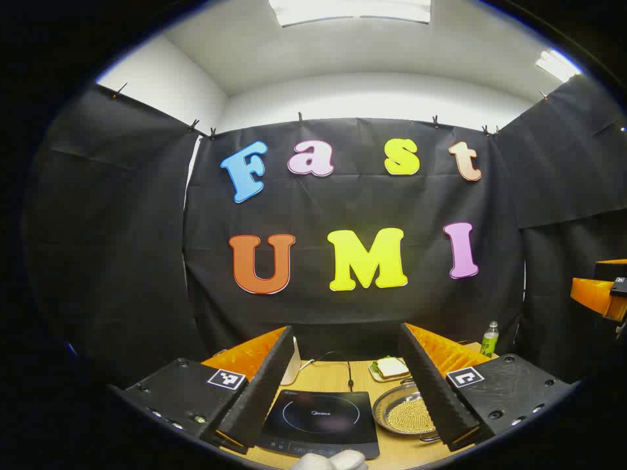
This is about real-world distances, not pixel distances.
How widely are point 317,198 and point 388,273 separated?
0.490 metres

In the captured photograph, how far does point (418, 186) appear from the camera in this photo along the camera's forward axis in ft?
2.865

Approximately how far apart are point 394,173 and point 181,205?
41.92 inches

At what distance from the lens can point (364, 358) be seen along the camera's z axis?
764 millimetres

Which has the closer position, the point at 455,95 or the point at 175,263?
the point at 175,263

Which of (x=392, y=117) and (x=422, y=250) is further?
(x=392, y=117)

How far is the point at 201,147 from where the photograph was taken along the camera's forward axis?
1.019 meters

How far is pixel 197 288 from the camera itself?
885 mm

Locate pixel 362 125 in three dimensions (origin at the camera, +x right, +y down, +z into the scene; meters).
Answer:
(0.233, -0.670, 0.949)

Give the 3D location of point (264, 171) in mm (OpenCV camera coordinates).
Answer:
(-250, -350, 963)

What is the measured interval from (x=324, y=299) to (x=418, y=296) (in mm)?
414

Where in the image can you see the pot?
(407,413)

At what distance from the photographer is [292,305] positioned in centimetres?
84.7

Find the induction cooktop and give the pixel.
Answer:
(322,421)

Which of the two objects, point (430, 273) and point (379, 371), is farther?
point (430, 273)

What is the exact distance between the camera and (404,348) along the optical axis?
114 mm

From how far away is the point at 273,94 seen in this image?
4.665ft

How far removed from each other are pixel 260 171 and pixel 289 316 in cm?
77.2

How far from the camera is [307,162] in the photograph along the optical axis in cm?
95.6
